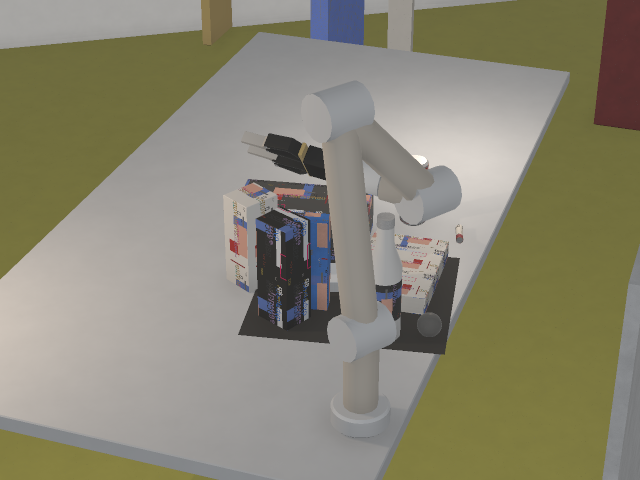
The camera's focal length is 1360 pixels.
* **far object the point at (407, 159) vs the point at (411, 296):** The point at (411, 296).
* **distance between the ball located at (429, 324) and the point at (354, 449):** 0.32 metres.
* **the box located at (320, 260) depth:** 2.37 metres.
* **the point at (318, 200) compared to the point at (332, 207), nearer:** The point at (332, 207).
